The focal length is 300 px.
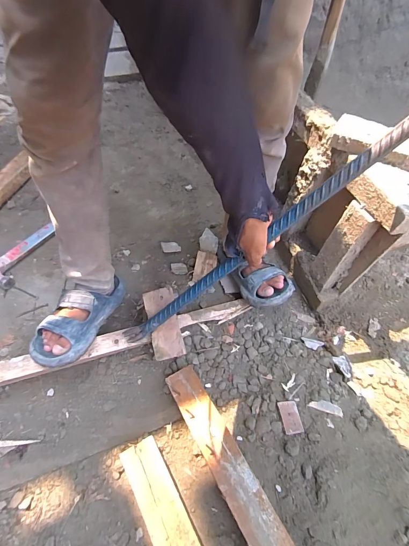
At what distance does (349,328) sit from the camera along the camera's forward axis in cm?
70.5

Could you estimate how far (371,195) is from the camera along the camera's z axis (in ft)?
1.656

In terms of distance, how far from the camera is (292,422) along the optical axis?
0.591m

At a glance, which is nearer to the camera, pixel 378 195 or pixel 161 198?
pixel 378 195

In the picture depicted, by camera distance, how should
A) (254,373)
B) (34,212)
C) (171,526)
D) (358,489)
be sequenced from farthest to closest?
(34,212)
(254,373)
(358,489)
(171,526)

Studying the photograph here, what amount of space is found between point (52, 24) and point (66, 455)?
67.0 centimetres

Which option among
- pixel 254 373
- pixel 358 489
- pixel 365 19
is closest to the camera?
pixel 358 489

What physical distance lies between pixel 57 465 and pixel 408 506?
1.993 ft

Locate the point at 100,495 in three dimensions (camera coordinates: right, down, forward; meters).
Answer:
(-0.183, 0.392, 0.528)

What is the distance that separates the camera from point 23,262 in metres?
0.793

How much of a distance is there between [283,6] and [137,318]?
618mm

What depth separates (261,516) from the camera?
45.2 cm

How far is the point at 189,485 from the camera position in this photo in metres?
0.535

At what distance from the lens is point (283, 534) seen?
0.435 metres

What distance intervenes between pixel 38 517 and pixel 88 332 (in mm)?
314

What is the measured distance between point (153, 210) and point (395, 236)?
2.144ft

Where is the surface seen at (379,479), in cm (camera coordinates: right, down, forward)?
(30.1, 35.4, 51.5)

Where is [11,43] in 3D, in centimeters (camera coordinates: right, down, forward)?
(-21.7, -25.6, 33.5)

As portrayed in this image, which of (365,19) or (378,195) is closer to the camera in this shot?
(378,195)

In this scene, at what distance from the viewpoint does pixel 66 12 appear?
1.092ft

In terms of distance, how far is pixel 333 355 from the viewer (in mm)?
679

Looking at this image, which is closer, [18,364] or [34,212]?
[18,364]

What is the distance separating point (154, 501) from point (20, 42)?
2.144ft
